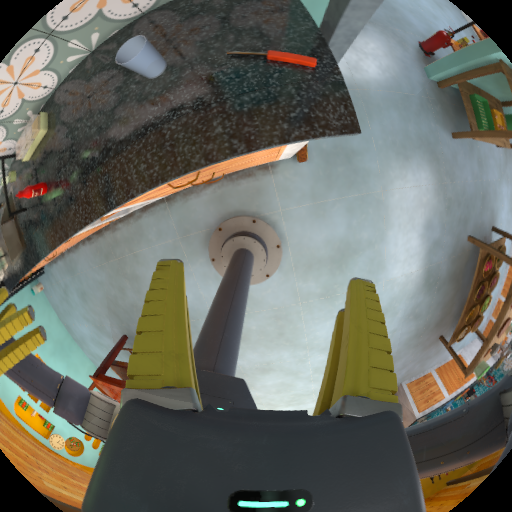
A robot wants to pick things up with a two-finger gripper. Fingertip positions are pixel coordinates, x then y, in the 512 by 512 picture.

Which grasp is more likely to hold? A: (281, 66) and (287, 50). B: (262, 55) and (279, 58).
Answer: A

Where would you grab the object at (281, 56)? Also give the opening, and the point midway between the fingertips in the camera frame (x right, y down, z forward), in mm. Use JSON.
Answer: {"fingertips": [[271, 66], [283, 48]], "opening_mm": 73, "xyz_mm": [52, -484, 290]}

